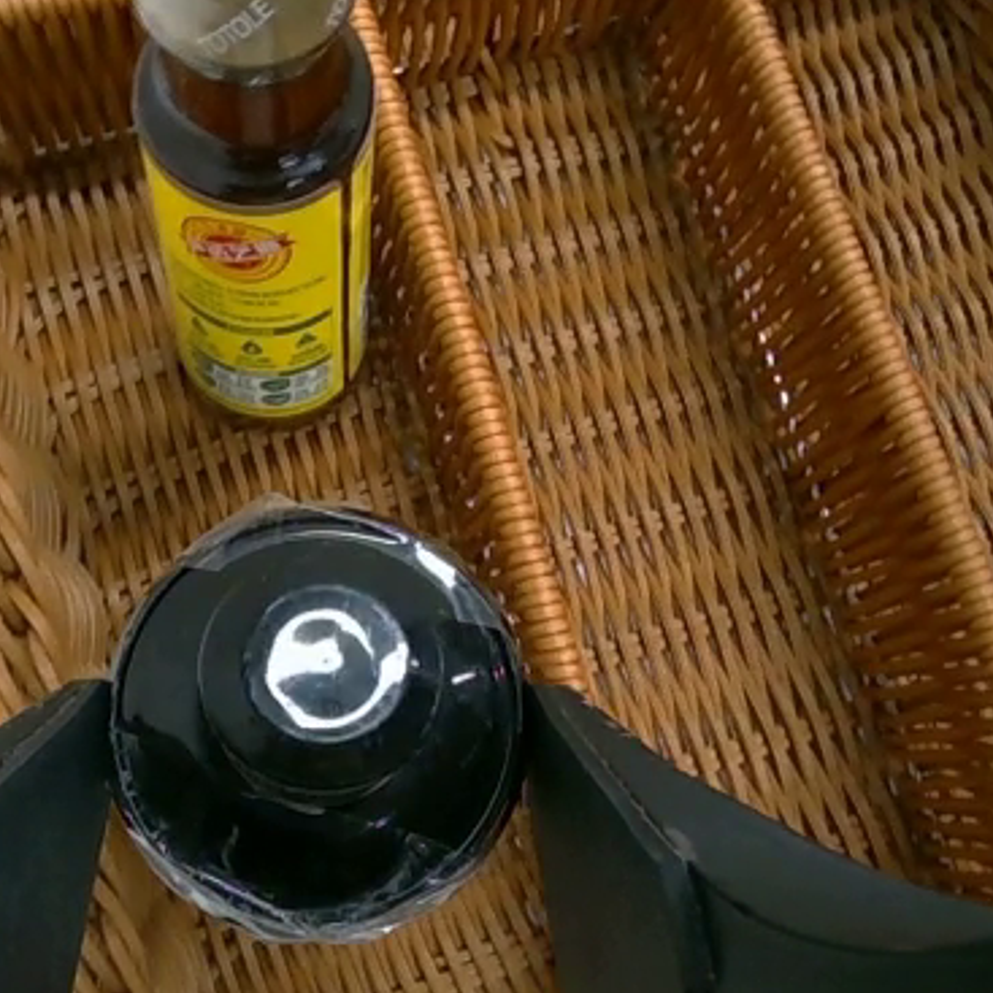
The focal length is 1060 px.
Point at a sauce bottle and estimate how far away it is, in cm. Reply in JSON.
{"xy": [252, 104], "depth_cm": 14.3}
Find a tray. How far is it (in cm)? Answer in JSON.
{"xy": [699, 374], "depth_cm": 26.5}
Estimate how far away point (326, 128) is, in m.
0.154
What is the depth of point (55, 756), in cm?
12.2
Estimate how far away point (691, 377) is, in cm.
26.6
